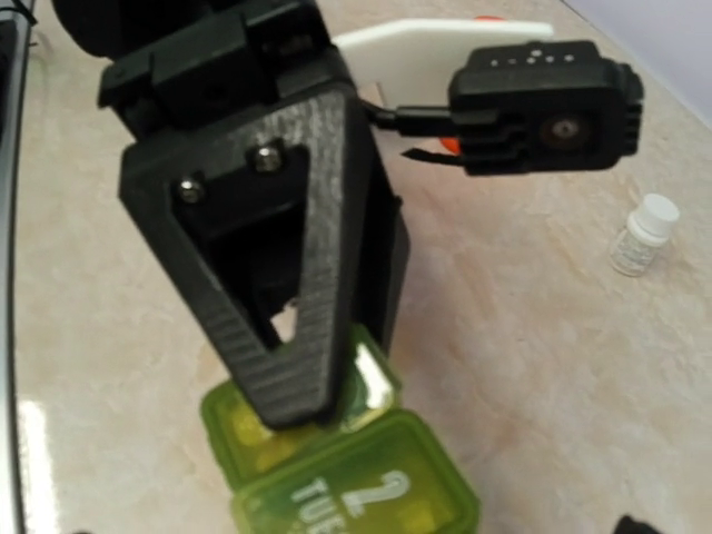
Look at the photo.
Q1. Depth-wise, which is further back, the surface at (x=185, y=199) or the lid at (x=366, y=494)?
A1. the surface at (x=185, y=199)

